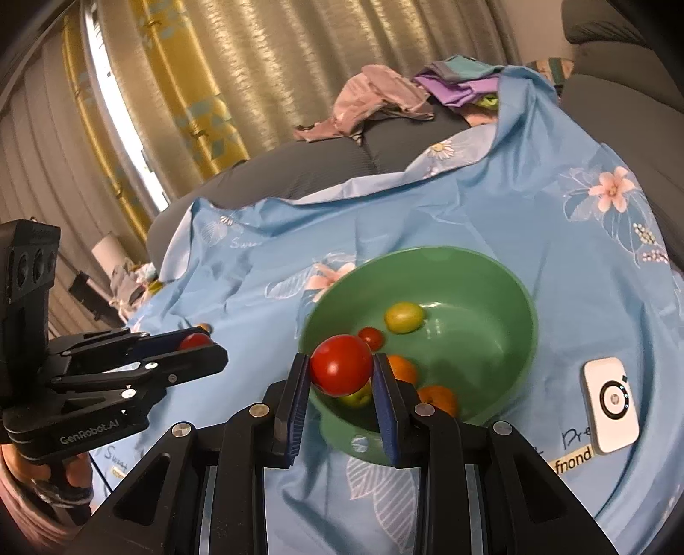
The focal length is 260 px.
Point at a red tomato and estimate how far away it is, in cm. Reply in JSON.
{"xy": [343, 361], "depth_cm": 10.5}
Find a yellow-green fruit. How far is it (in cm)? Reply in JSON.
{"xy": [402, 316], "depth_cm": 28.0}
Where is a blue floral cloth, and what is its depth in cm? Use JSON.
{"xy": [538, 197], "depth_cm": 40.4}
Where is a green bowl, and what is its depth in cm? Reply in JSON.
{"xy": [473, 346], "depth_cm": 24.1}
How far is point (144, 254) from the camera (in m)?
1.154
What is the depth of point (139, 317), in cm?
59.1
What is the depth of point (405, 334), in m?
0.288
